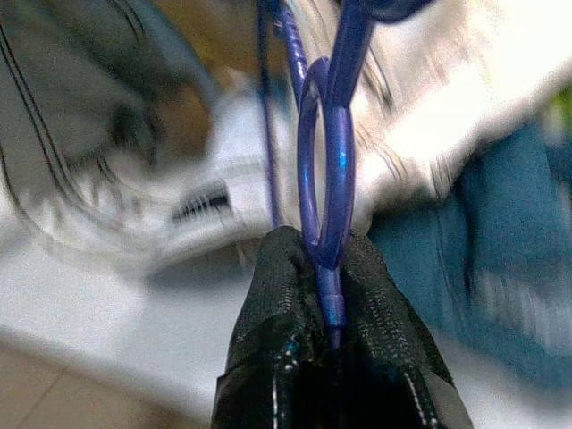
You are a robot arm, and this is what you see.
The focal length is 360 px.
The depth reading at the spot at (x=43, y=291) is 28.0 centimeters.
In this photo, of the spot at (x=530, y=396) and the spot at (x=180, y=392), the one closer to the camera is the spot at (x=530, y=396).
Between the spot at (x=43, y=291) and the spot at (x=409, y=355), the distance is 30.9 centimeters.
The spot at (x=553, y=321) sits 19.0 centimeters from the camera.
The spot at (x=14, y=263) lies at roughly 29.9 centimeters from the camera.
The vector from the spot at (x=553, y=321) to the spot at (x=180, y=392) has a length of 20.7 centimeters.
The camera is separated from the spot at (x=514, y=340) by 19.0 centimeters.
